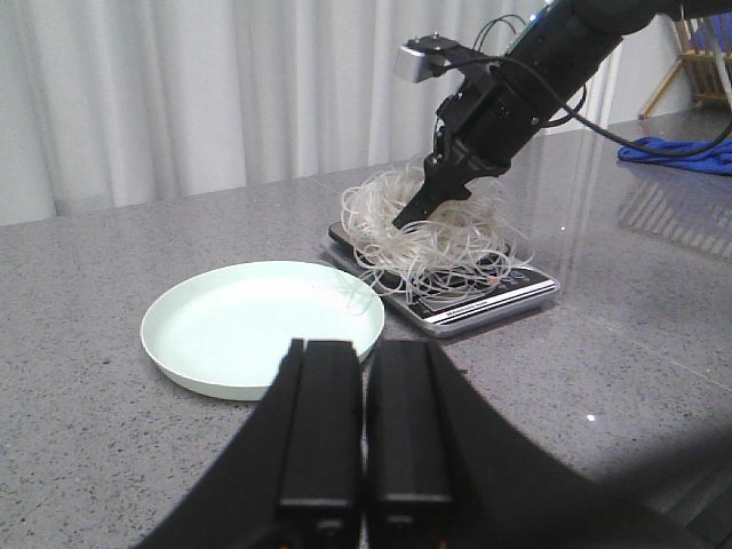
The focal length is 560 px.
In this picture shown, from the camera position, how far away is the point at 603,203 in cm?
77.3

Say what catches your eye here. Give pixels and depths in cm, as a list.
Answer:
- blue cloth (711, 162): 91.7 cm
- pale green plate (257, 331): 44.3 cm
- vermicelli (458, 246): 48.7 cm
- scale (492, 304): 45.7 cm

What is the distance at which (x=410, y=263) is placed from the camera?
47.3 cm

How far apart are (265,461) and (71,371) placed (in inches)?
15.01

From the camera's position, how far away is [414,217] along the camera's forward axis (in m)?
0.49

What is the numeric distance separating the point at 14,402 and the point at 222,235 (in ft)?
0.98

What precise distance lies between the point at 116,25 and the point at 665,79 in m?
1.22

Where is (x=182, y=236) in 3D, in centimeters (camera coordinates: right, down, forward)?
(-20.7, -1.4, 63.0)

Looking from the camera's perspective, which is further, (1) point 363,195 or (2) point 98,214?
(2) point 98,214

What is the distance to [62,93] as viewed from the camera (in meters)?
0.66

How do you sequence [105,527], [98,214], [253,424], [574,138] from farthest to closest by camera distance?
[574,138], [98,214], [105,527], [253,424]

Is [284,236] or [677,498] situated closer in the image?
[677,498]

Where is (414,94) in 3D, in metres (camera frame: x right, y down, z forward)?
(0.081, -0.264, 0.957)

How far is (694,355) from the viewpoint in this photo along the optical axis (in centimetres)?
43.5

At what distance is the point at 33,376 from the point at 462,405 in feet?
1.30

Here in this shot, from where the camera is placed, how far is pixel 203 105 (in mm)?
745

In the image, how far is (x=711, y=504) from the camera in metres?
0.30

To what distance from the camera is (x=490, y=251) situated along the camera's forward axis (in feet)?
1.65
